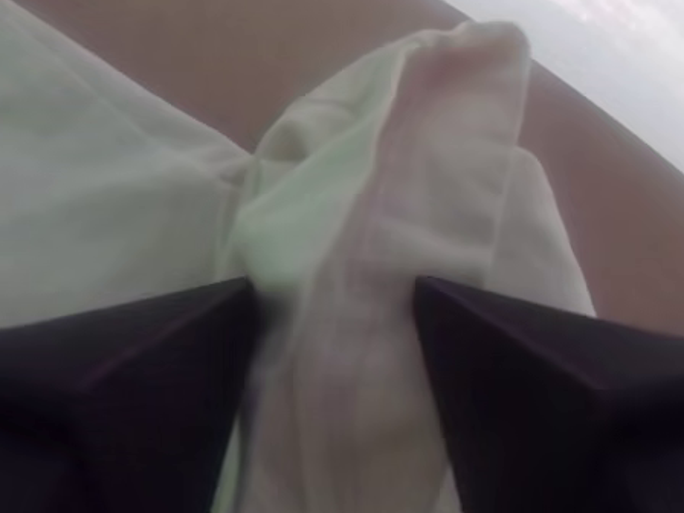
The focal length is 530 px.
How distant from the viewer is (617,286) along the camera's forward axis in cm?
16.3

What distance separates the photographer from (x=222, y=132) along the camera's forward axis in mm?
170

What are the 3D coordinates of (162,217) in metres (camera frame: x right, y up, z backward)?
(-0.058, 0.011, -0.164)

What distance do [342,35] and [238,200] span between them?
2.85 inches

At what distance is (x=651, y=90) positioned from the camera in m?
0.389

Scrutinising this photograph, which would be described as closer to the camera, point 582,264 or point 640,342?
point 640,342

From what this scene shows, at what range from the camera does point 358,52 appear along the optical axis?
0.178 m

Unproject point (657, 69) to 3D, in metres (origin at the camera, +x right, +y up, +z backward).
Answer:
(0.270, 0.146, -0.367)

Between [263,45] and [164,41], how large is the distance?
0.039 meters

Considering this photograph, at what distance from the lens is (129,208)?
0.538ft

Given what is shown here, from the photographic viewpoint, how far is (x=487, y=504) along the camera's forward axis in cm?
8.0

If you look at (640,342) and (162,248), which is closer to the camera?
(640,342)

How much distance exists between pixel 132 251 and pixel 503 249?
0.116 metres

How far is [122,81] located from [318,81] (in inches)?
2.88

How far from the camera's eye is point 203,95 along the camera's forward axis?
0.568 ft

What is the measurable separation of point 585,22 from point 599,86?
69 millimetres

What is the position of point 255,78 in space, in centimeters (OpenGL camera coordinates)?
(-3.1, 6.2, -17.5)

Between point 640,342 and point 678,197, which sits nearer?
point 640,342

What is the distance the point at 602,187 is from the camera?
17.0 centimetres

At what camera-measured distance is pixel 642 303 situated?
162 mm

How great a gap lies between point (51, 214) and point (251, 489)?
0.366 ft
